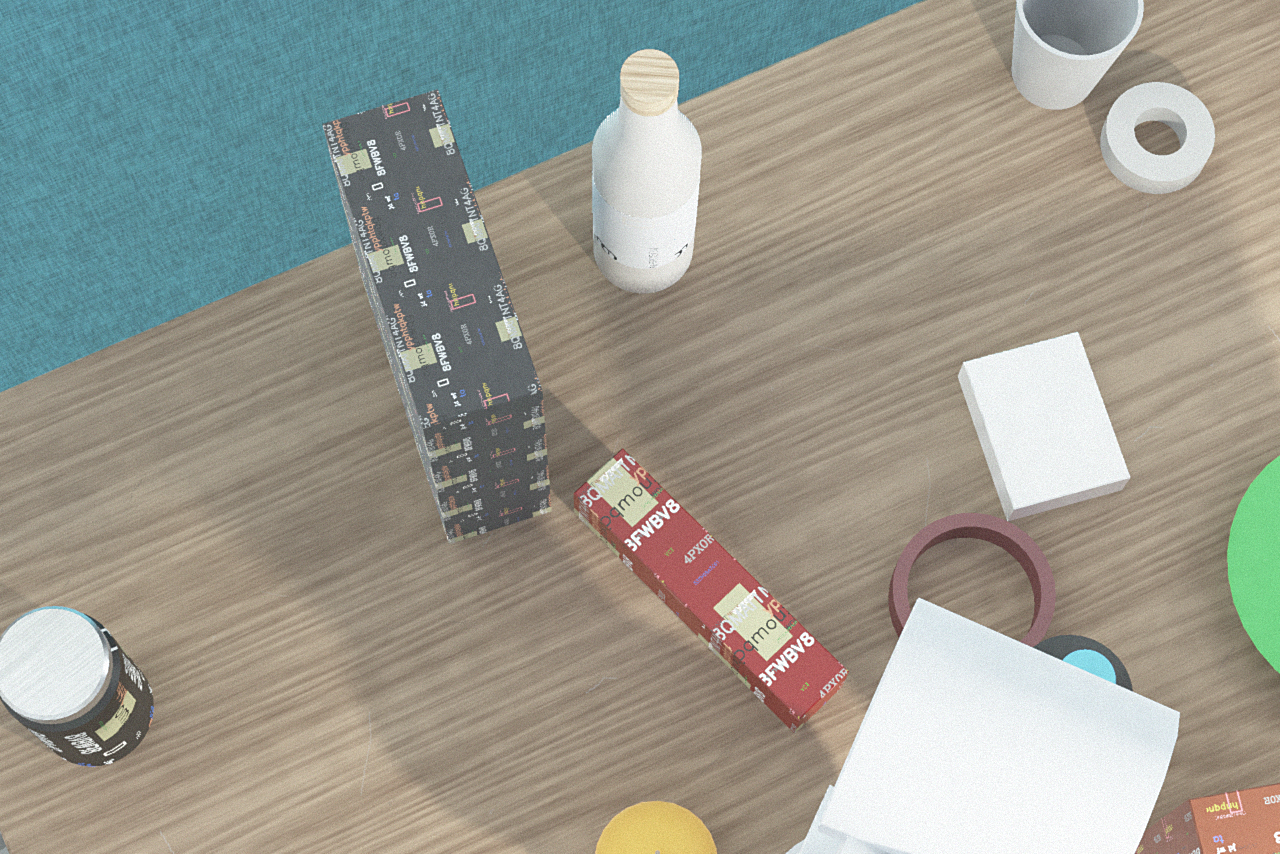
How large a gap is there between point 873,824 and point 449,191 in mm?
440

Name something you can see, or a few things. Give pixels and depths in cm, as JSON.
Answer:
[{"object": "cup", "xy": [1070, 34], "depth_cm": 152.3}]

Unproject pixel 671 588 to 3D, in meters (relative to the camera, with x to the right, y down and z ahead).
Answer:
(0.018, 0.090, 1.377)

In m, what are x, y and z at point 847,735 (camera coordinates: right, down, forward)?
(0.117, 0.174, 1.395)

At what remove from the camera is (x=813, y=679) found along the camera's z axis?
136.2 cm

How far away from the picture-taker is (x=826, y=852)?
1191mm

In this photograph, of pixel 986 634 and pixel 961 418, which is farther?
pixel 961 418

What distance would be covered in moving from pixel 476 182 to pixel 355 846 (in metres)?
1.11

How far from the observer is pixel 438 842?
4.505 feet

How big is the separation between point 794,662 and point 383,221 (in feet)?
1.10

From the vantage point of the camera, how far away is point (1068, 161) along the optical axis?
1.51 meters

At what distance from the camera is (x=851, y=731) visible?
1.40m

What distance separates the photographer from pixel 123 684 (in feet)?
4.28

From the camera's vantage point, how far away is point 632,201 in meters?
1.35

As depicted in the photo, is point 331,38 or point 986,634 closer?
point 986,634

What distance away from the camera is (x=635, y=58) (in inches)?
49.93

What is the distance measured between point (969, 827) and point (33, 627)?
54.7 cm

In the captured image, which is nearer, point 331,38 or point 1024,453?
point 1024,453
